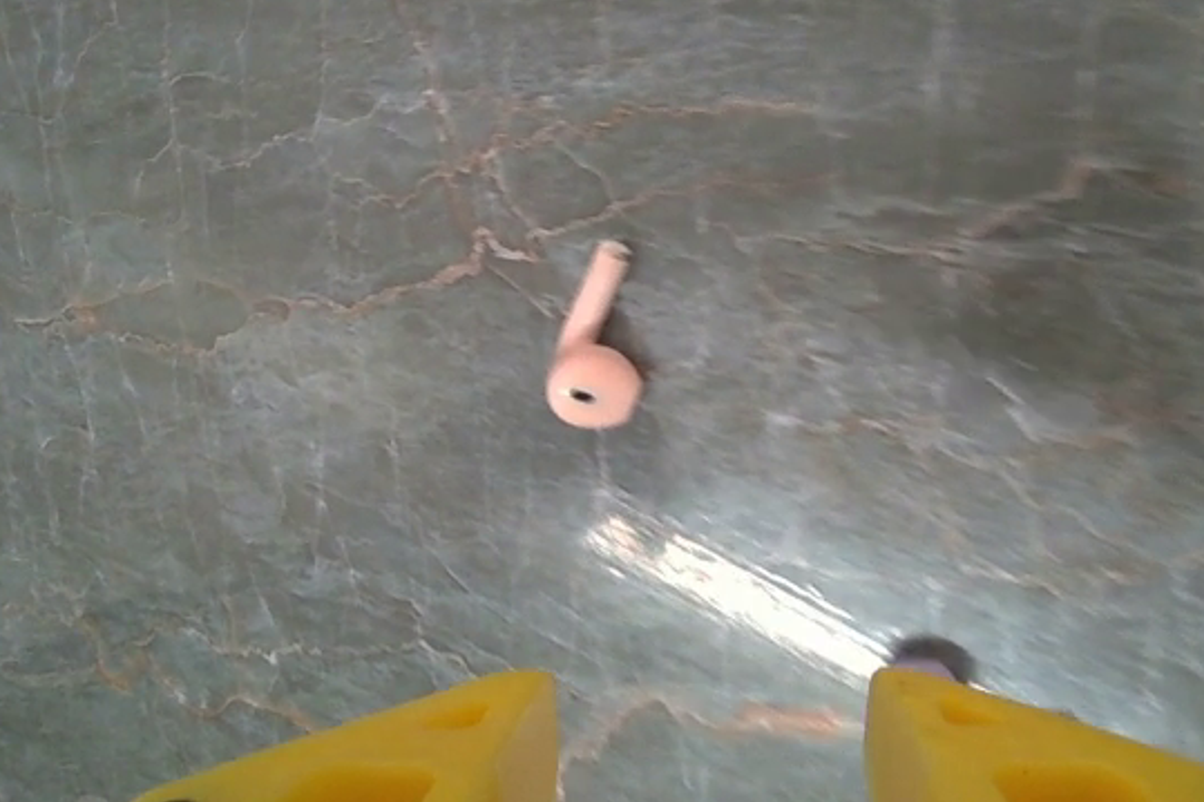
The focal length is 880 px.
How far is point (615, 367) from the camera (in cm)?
15.4
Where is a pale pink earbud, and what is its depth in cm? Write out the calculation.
Location: (593, 387)
Endpoints: (595, 251), (595, 427)
Apparent span = 427 - 251 = 176 px
True span ~ 3.2 cm
Distance = focal length * true span / apparent span = 880 * 3.2 / 176 = 16.0 cm
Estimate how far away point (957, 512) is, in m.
0.14
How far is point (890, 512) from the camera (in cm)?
14.7
